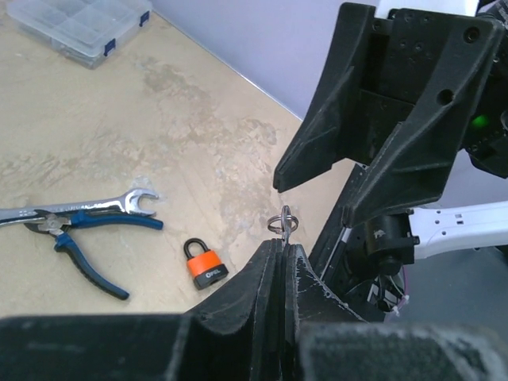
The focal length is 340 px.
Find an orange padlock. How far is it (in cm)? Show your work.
Position in the image: (206, 267)
Edges: (188, 267), (215, 254)
Size in the image = sqrt((215 - 188)^2 + (267 - 254)^2) = 30 px
Real size: about 4.0 cm
Depth = focal length * real size / size in the image = 340 * 4.0 / 30 = 45.3 cm
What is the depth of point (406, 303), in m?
0.60
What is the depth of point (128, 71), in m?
0.61
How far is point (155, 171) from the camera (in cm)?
53.0
